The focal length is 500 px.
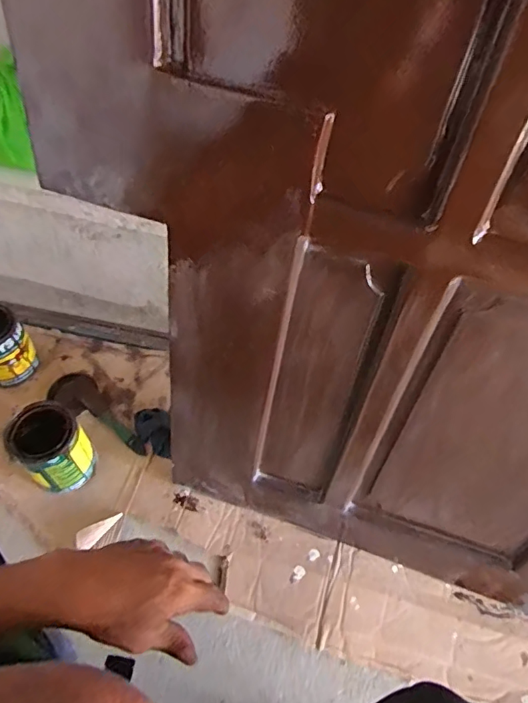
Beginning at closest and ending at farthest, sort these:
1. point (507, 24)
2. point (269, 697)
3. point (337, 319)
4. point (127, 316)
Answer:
point (507, 24)
point (337, 319)
point (269, 697)
point (127, 316)

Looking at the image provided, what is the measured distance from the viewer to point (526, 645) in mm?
733

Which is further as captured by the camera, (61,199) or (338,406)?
(61,199)

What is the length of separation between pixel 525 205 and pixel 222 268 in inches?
10.68

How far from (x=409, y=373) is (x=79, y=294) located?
81.1 cm

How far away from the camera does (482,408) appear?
528mm

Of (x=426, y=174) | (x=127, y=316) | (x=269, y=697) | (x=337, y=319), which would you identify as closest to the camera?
(x=426, y=174)

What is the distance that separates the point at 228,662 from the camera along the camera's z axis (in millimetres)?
710

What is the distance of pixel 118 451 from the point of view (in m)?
0.891

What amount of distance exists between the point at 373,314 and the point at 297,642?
51.8 centimetres

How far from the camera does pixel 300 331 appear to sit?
1.752 feet

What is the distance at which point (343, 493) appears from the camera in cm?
69.8

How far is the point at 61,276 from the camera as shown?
107.5cm

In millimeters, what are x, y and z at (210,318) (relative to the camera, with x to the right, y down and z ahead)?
(-60, -36, 553)

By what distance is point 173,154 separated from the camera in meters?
0.469

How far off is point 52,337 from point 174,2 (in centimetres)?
79.6

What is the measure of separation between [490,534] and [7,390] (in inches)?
34.39

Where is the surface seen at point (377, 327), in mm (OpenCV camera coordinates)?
(115, -24, 502)

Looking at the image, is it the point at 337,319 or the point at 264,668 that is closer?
the point at 337,319

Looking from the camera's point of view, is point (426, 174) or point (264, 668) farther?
point (264, 668)

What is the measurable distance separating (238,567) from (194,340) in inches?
15.97

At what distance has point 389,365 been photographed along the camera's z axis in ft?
1.707

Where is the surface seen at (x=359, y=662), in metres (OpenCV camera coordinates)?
(0.134, 0.438, 0.699)
